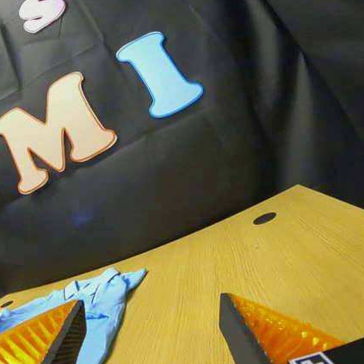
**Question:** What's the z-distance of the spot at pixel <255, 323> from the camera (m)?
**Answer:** 0.108 m

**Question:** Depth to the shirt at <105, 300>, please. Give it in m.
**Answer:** 0.465 m

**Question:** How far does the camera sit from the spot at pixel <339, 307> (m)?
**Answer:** 0.210 m

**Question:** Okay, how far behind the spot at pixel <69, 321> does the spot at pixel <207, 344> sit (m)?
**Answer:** 0.137 m

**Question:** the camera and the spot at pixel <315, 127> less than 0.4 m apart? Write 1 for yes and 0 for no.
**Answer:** 0

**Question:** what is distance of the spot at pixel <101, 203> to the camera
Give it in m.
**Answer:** 0.758 m

